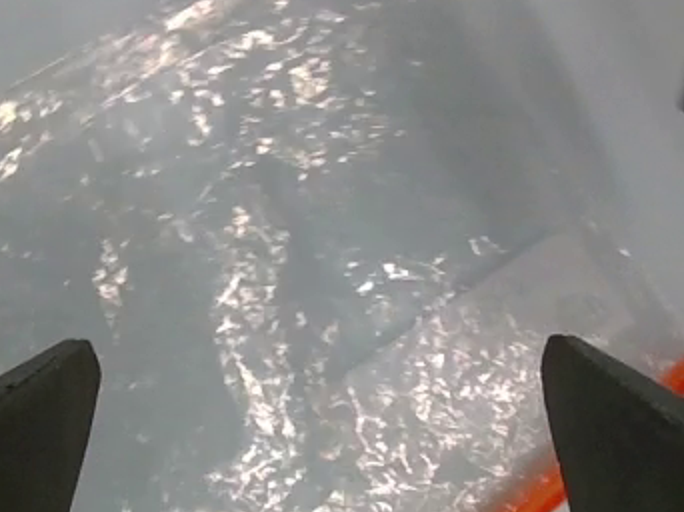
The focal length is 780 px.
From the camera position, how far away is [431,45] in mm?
336

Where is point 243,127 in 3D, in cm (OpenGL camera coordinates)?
(-4.0, 5.2, -30.9)

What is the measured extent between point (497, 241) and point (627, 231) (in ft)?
0.211

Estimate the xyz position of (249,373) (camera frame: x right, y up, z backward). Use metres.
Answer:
(-0.036, -0.044, -0.295)

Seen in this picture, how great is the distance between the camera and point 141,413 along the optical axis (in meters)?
0.283

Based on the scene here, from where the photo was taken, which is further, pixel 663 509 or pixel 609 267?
pixel 609 267

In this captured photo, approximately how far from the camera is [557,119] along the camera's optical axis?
0.347m

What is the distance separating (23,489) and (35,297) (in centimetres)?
18.1

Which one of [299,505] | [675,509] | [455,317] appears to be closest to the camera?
[675,509]

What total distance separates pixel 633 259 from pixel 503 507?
124mm

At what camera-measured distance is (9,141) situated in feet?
0.937

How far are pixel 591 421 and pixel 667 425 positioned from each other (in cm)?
2.6

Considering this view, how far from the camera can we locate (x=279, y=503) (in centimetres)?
29.1

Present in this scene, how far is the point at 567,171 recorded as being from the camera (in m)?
0.345

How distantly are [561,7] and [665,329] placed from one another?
153 millimetres

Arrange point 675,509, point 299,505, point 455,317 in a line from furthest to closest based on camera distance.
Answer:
point 455,317, point 299,505, point 675,509

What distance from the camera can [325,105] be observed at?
0.319m

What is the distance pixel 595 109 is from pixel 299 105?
0.137 metres

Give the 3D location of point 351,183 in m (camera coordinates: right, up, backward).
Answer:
(0.003, 0.030, -0.317)

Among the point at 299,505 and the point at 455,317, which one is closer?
the point at 299,505

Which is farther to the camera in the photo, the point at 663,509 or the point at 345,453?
the point at 345,453

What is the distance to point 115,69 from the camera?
0.300 m

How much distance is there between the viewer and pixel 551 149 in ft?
1.128
